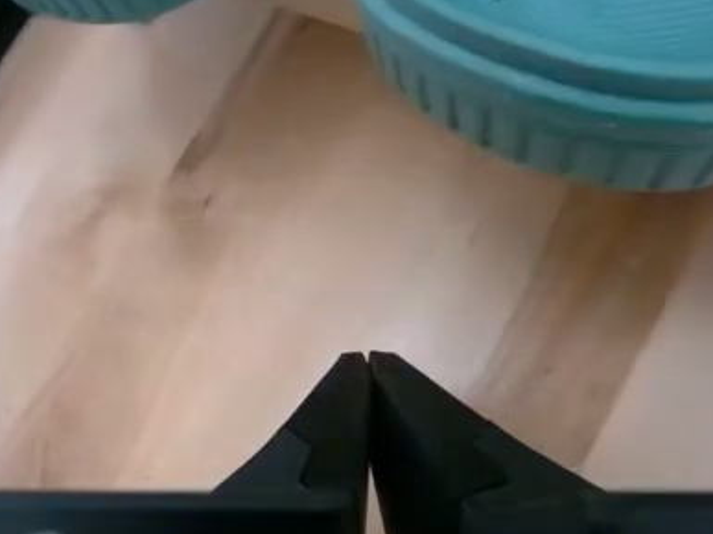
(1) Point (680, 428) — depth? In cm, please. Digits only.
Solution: 12.4
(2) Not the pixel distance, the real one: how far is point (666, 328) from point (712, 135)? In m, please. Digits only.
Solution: 0.067
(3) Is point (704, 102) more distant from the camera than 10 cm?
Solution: no
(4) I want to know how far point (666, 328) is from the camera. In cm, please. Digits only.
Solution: 13.1
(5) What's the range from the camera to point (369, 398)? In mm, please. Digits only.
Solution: 84
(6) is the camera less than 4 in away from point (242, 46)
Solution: no
